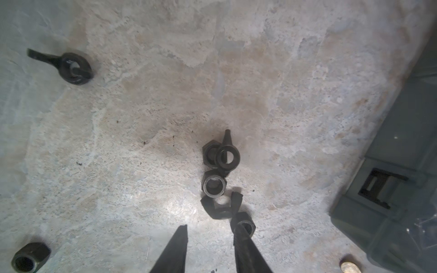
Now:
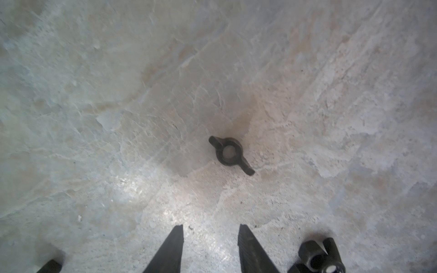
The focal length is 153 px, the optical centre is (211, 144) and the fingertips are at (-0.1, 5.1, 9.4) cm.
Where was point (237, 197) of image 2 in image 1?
[110, 117]
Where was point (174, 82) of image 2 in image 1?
out of view
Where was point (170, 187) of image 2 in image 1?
[39, 127]
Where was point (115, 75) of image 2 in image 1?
out of view
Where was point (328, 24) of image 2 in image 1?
out of view
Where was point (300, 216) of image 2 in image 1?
[186, 117]
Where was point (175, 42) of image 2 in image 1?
out of view
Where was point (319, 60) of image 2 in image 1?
out of view
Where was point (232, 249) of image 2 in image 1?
[132, 174]
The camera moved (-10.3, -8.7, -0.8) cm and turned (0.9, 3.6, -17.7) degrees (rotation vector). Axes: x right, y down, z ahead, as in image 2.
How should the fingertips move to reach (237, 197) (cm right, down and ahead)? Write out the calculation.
In image 1: (110, 117)
Lens distortion: small
With the camera's turn undone = (110, 117) rotated by (-0.9, -3.6, 17.7) degrees = (110, 86)
Shift in x = 110 - 237 = -127 px
Pixels from centre = 110 - 211 = -101 px
Depth = (focal length * move right - pixels from centre * move ahead) / shift = (153 * (-10.3) - (-101) * (-0.8)) / (-127) = (-1575.9 - 80.8) / (-127) = -1656.7 / (-127) = 13.0 cm
Right of the camera ≈ 2.2 cm
Down from the camera ≈ 4.2 cm
From the fingertips = (right, down, depth) - fingertips = (2.2, 4.2, 13.0) - (-0.1, 5.1, 9.4) = (2.3, -0.9, 3.6) cm
Would closing now pinch that exact spot? no
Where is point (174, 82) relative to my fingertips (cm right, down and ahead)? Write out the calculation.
In image 1: out of view, so can't triangulate
Depth ≈ 10.9 cm
Right of the camera ≈ -2.6 cm
Down from the camera ≈ -4.2 cm
From the fingertips = (right, down, depth) - fingertips = (-2.6, -4.2, 10.9) - (-0.1, 5.1, 9.4) = (-2.5, -9.3, 1.5) cm
Would closing now pinch that exact spot? no
